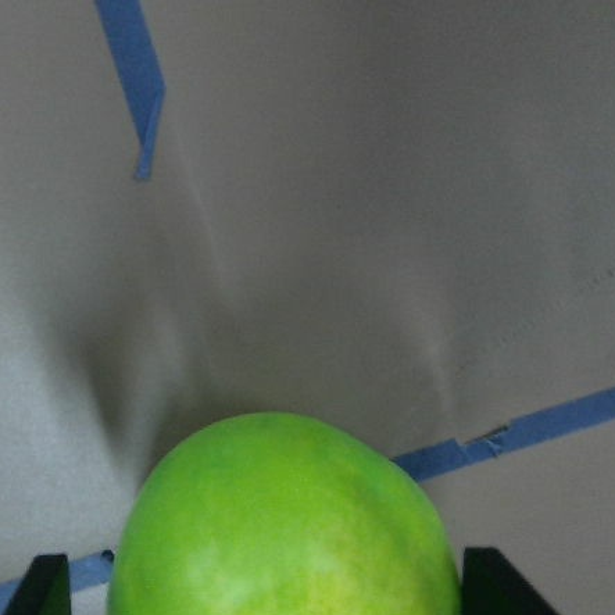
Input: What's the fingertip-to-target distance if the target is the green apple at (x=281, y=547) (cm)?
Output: The green apple at (x=281, y=547) is 4 centimetres away.
